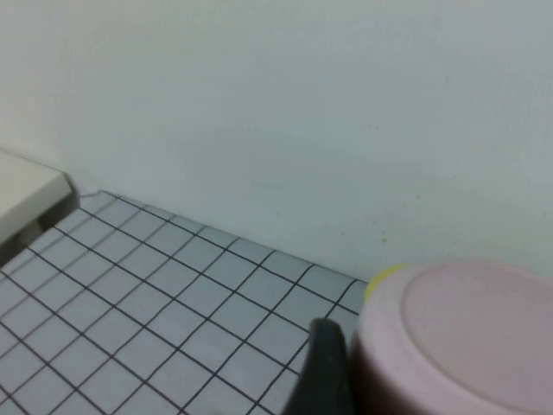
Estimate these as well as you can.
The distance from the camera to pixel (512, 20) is 28 centimeters.
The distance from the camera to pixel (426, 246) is 44 centimeters.
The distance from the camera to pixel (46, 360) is 49 centimeters.
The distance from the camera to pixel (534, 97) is 31 centimeters.
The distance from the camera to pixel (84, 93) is 56 centimeters.
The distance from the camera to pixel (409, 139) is 37 centimeters.
